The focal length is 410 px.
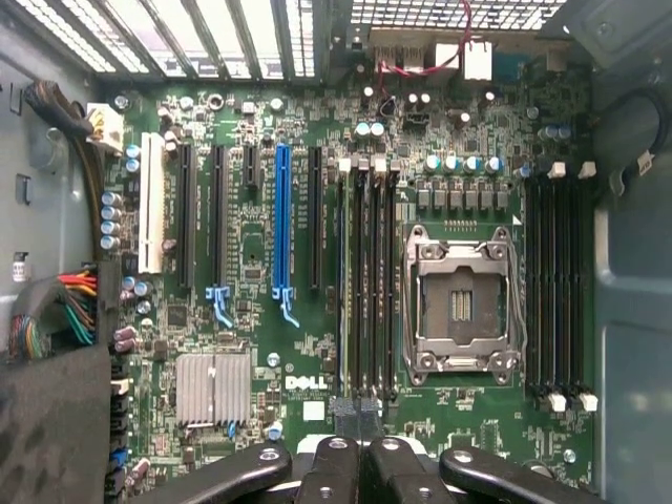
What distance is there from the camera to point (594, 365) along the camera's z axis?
0.890 ft

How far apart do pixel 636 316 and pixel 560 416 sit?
0.270 ft

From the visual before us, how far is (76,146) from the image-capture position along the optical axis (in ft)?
0.796

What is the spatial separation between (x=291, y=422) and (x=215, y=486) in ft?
0.656

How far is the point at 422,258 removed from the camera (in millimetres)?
265

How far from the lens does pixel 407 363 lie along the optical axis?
26.6cm

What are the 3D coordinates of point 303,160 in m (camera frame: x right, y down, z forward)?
(-0.020, -0.063, 0.270)

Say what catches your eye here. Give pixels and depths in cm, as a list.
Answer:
- metal processor socket (462, 305): 26.9 cm

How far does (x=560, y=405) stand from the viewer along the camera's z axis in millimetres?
252

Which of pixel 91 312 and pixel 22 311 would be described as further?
pixel 91 312

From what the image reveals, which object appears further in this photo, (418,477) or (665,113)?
(665,113)

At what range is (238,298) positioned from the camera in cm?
26.5

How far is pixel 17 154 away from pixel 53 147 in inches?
0.80

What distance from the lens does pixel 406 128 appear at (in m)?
0.272

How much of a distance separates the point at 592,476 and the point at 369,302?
7.46 inches

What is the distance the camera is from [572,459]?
27.0 cm

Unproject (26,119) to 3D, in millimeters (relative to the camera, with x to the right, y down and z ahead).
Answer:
(-155, -69, 206)

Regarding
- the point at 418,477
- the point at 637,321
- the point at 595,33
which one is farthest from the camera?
the point at 637,321
